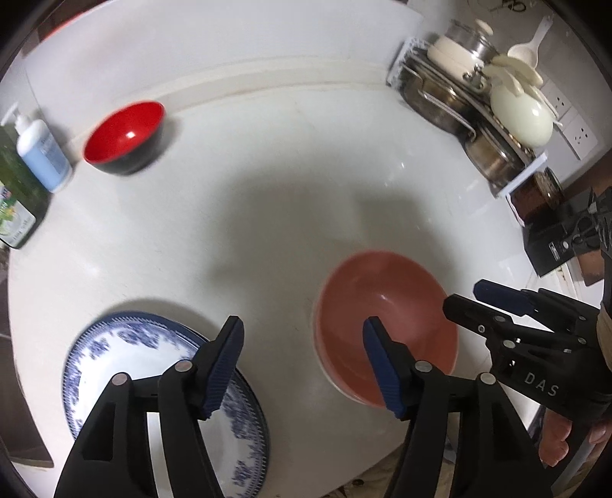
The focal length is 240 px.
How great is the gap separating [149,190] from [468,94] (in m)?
0.582

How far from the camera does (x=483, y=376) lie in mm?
61

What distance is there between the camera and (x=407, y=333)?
19.3cm

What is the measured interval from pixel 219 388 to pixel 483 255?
0.386 meters

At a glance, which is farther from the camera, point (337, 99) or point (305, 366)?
point (337, 99)

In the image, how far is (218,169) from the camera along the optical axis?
10.19 inches

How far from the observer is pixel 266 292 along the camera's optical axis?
0.216 metres

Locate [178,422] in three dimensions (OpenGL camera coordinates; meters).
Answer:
(-0.035, -0.045, -0.048)

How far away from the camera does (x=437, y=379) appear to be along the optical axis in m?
0.064

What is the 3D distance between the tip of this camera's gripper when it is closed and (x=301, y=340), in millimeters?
84

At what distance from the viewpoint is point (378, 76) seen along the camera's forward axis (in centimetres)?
41.5

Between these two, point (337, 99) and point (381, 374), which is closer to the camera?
point (381, 374)

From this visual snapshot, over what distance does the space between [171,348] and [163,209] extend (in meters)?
0.154

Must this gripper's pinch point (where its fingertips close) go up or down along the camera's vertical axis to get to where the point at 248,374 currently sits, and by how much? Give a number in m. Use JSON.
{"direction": "down", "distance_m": 0.065}

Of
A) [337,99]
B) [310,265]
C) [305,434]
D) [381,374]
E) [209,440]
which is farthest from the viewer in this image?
[337,99]

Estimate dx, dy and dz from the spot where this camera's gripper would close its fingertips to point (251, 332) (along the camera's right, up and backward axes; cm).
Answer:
(-4.6, -2.9, -7.0)

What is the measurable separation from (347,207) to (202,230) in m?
0.164

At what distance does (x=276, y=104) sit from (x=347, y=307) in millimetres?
338

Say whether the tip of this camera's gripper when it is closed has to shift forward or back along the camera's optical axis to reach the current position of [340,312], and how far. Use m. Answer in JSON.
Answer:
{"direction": "forward", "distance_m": 0.068}

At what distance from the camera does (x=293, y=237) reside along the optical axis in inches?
9.52

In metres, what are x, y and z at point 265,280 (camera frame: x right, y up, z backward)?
(-0.036, -0.019, -0.220)

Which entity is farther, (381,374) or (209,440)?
(209,440)

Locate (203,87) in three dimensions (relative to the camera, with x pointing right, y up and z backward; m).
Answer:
(-0.161, 0.280, -0.279)

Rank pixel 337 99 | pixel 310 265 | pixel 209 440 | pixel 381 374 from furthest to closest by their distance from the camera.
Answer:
pixel 337 99, pixel 310 265, pixel 209 440, pixel 381 374

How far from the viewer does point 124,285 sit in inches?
7.50

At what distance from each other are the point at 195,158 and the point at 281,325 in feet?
0.757

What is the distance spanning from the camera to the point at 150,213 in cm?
22.3
